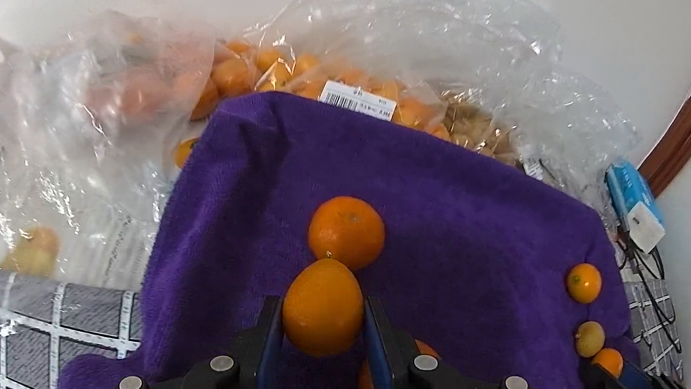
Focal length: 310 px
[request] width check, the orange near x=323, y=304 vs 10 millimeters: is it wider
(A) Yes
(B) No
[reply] (A)
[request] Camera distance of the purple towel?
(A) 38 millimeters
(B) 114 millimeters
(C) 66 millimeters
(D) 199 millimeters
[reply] (D)
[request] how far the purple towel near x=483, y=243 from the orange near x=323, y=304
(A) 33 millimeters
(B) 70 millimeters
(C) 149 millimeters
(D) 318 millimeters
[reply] (C)
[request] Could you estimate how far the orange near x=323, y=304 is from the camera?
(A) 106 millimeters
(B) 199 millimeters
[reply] (A)
